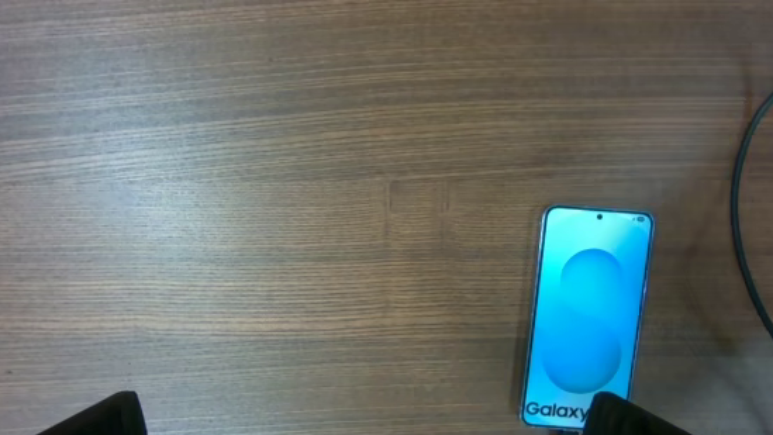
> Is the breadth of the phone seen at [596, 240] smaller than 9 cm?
yes
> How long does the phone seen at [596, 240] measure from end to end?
roughly 14.3 cm
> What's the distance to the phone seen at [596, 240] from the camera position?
roughly 28.6 cm
